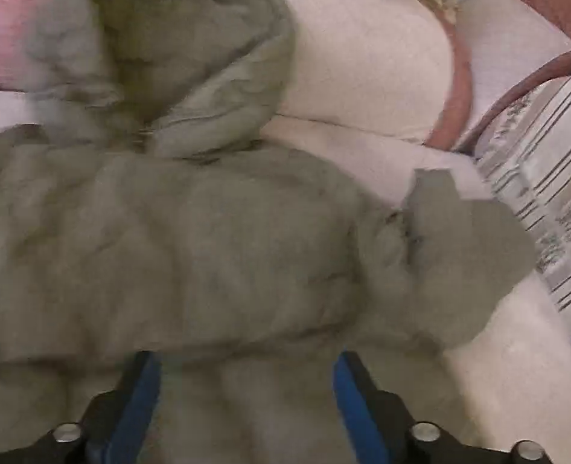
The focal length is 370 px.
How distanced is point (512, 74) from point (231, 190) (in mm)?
651

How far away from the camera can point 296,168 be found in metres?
0.41

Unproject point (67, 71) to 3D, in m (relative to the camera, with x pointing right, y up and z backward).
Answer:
(-0.200, 0.158, -0.286)

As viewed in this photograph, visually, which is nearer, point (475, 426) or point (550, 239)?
point (475, 426)

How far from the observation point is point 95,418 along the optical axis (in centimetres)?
7.2

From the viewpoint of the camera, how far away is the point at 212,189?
315mm

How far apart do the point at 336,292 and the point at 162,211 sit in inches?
6.06

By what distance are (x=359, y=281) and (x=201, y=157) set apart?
193 millimetres

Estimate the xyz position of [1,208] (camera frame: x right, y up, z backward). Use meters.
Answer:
(-0.205, 0.022, -0.214)

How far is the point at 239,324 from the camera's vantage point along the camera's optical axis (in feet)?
0.86

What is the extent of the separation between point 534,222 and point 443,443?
668 mm

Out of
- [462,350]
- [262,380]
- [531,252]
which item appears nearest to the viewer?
[262,380]

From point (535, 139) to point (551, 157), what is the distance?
0.162 ft

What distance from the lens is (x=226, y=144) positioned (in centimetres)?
36.9

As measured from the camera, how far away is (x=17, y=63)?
36.6cm

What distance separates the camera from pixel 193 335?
9.71 inches

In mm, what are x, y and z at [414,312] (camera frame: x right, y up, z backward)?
(120, -72, -326)

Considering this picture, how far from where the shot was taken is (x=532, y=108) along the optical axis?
0.59 meters

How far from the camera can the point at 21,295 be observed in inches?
7.43

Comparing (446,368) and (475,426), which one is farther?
(446,368)

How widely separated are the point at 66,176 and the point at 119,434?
25.9cm

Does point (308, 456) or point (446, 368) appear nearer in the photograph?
point (308, 456)

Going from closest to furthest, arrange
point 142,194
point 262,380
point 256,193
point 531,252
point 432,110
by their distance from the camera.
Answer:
point 262,380
point 142,194
point 256,193
point 531,252
point 432,110
